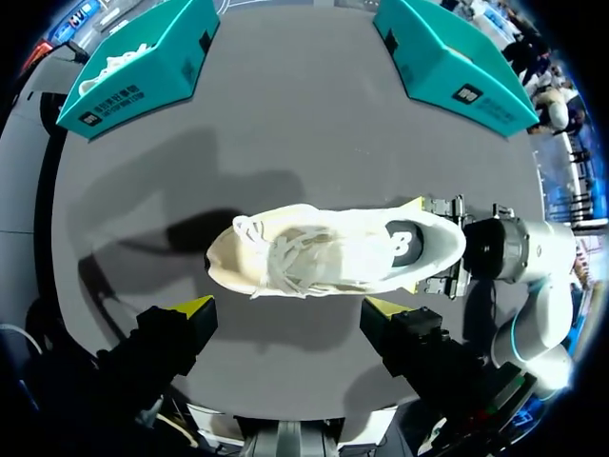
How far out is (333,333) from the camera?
26.3 cm

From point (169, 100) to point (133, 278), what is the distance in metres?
0.33

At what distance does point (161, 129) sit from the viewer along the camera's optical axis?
0.27m

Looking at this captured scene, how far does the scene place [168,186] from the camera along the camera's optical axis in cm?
26.8

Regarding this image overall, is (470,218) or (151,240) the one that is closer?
(470,218)

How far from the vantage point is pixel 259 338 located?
0.26 meters

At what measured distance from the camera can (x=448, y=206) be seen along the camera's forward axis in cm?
20.3

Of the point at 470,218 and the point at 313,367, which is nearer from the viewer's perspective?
the point at 470,218

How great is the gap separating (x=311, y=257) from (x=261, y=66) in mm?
341

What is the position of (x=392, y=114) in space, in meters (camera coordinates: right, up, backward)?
(0.157, 0.189, -0.271)

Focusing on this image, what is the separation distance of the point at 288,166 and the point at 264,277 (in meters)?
0.16

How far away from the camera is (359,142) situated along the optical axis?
27.0 cm

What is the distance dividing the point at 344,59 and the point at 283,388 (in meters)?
0.60

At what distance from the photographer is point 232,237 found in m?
0.21

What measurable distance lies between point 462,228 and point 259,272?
255mm

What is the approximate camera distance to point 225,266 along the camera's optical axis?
0.684 feet

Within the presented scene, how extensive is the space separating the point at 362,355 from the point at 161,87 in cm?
55.5

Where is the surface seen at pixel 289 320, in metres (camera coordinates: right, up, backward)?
(-0.012, -0.130, -0.263)

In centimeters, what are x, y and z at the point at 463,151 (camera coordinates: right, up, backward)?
(32.0, 14.7, -26.9)

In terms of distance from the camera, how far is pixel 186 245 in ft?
0.87
